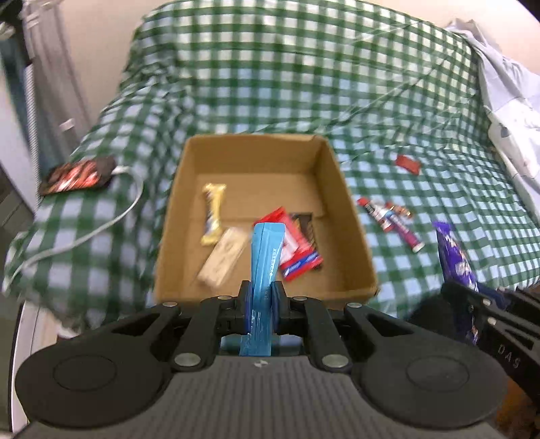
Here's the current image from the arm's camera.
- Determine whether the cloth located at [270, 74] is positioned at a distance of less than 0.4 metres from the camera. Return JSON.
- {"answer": false}
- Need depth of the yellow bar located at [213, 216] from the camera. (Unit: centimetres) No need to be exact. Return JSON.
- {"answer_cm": 44}
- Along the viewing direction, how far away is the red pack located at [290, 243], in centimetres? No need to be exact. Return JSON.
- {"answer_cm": 42}
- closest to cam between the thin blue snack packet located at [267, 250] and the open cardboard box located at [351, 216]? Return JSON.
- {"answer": "thin blue snack packet"}
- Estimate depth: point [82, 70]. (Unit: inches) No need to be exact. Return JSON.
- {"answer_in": 27}
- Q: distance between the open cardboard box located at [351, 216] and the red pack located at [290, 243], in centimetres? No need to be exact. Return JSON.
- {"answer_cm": 11}
